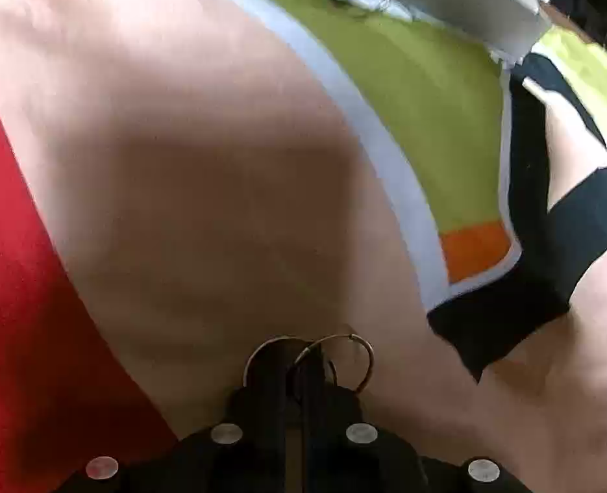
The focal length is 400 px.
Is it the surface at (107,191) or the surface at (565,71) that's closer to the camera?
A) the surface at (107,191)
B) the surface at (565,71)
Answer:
A) the surface at (107,191)
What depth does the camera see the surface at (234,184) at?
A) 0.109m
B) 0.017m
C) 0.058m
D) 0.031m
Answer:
A) 0.109m
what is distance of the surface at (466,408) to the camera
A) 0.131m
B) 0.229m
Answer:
A) 0.131m
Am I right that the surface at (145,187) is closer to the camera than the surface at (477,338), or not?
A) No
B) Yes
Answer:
B) Yes
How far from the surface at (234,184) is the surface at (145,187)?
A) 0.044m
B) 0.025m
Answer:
B) 0.025m
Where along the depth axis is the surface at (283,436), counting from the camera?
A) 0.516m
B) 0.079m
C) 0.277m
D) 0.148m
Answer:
B) 0.079m
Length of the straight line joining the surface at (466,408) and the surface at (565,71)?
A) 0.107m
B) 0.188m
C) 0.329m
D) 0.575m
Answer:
C) 0.329m
